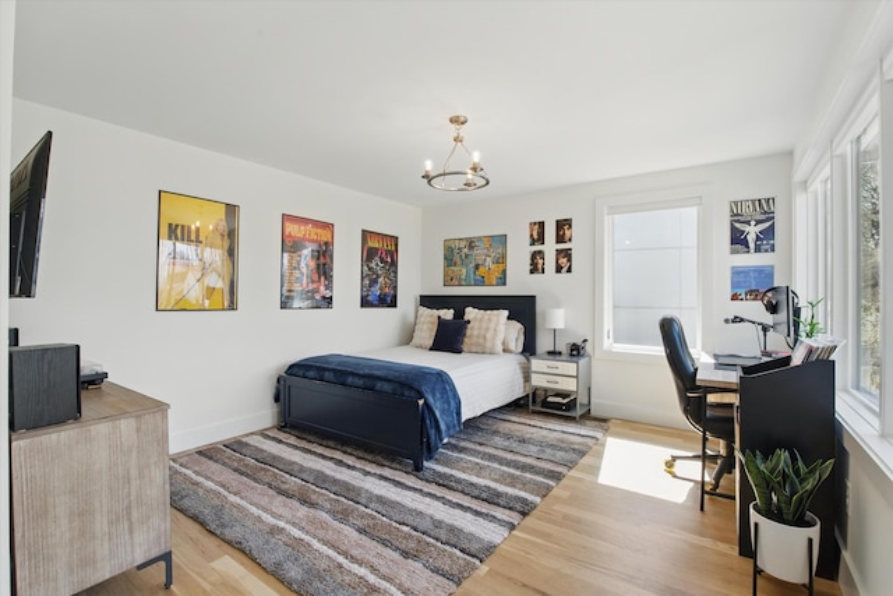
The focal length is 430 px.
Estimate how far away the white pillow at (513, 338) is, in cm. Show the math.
Edge pixels: (516, 320), (511, 353)
Physical span: about 35.5 cm
Apparent span = sqrt((516 - 511)^2 + (353 - 320)^2) = 33 px
Distance from the camera = focal length * physical span / apparent span = 430 * 35.5 / 33 = 462.6 cm
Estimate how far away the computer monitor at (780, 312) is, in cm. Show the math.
Edge pixels: (770, 287), (793, 347)
Physical span: about 41.5 cm
Apparent span = sqrt((793 - 770)^2 + (347 - 287)^2) = 64 px
Distance from the camera = focal length * physical span / apparent span = 430 * 41.5 / 64 = 278.8 cm
